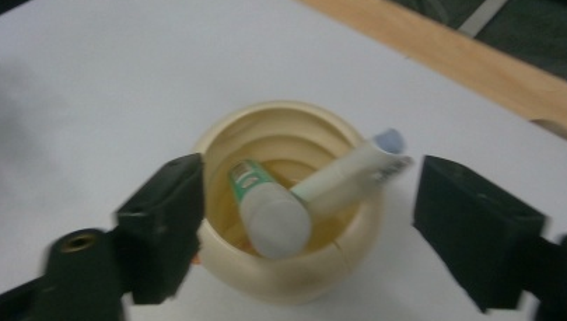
Prompt: Can you tell me which is farther away, the white pen at pixel column 354, row 174 or the spot at pixel column 514, row 103? Use a full sentence.
Response: Out of the white pen at pixel column 354, row 174 and the spot at pixel column 514, row 103, the one further from the camera is the spot at pixel column 514, row 103.

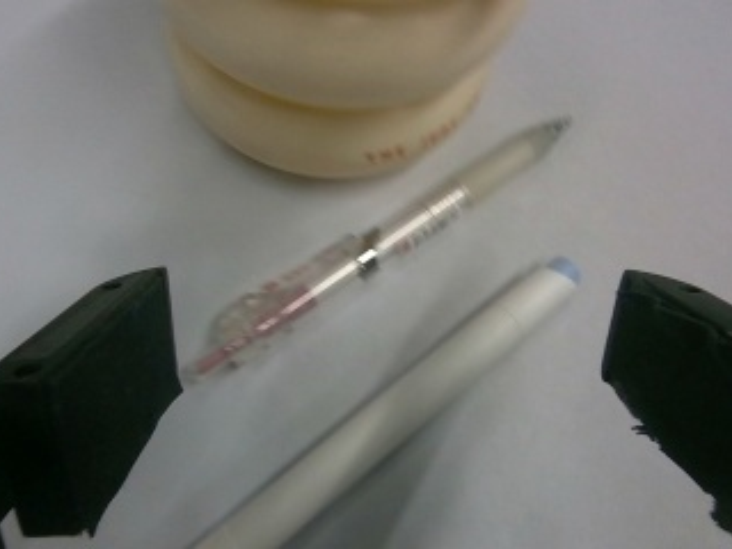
Prompt: Can you tell me which is farther away, the white pen at pixel column 408, row 399 or the spot at pixel column 133, row 298? Use a full sentence.
Response: Out of the white pen at pixel column 408, row 399 and the spot at pixel column 133, row 298, the one further from the camera is the white pen at pixel column 408, row 399.

